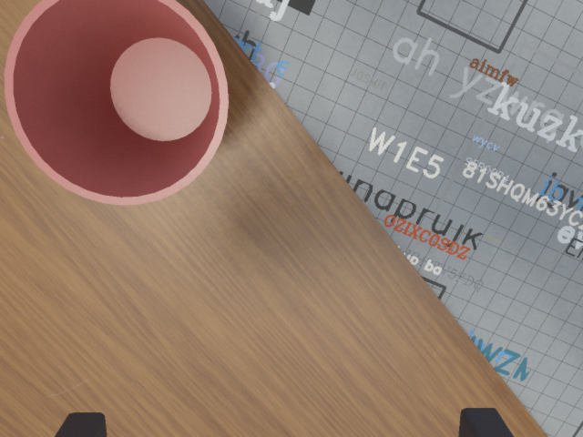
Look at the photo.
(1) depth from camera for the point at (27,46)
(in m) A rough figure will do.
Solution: Approx. 0.19 m.
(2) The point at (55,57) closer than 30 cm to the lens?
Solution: Yes.
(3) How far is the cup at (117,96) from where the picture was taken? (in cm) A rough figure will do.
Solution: Approx. 26 cm.
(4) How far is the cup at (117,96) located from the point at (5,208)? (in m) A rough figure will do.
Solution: Approx. 0.08 m.
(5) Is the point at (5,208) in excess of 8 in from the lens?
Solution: Yes.
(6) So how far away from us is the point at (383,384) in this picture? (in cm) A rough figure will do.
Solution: Approx. 31 cm.
